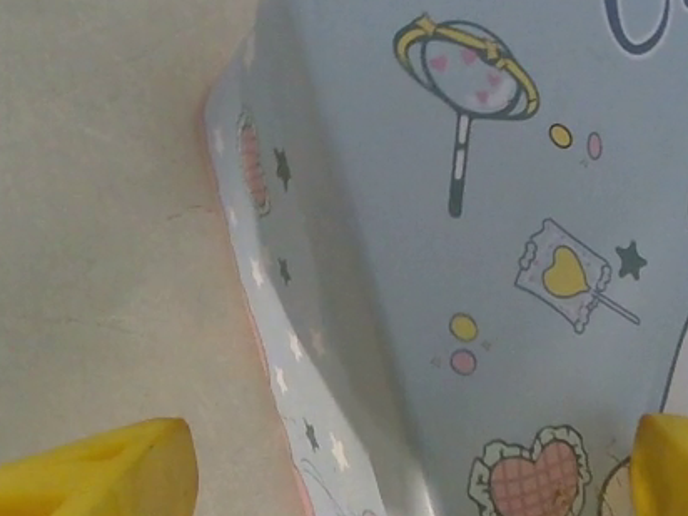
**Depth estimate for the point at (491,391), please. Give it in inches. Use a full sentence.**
The depth of the point at (491,391) is 3.3 in.

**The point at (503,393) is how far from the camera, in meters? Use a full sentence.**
Measured from the camera, the point at (503,393) is 0.083 m away.

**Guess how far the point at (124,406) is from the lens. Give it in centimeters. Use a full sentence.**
The range from the camera to the point at (124,406) is 13.9 cm.

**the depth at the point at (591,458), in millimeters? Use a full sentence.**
From the lens, the point at (591,458) is about 87 mm away.

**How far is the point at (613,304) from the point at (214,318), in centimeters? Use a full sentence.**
The actual distance between the point at (613,304) and the point at (214,318) is close to 8.6 cm.

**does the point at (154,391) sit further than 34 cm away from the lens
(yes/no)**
no

